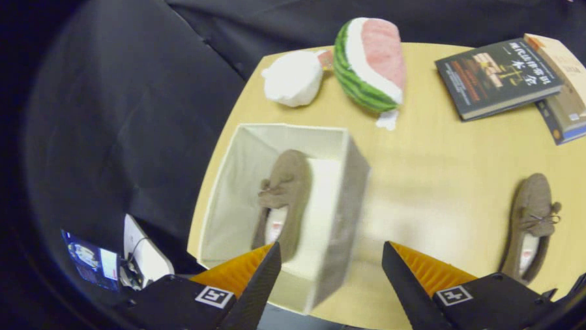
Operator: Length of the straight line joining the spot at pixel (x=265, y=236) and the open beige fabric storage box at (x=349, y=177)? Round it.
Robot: Best guess: 10 in.
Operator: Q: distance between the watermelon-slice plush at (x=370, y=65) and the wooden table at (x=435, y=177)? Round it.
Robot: 10 in or so.
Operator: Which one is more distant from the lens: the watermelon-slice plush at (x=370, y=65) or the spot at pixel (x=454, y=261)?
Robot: The farther one is the watermelon-slice plush at (x=370, y=65).
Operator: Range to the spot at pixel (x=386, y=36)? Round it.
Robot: The camera is 13 in from the spot at pixel (x=386, y=36).
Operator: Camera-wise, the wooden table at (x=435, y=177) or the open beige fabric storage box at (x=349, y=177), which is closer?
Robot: It looks like the open beige fabric storage box is nearer.
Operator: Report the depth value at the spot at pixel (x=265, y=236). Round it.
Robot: I'd say 16 in.
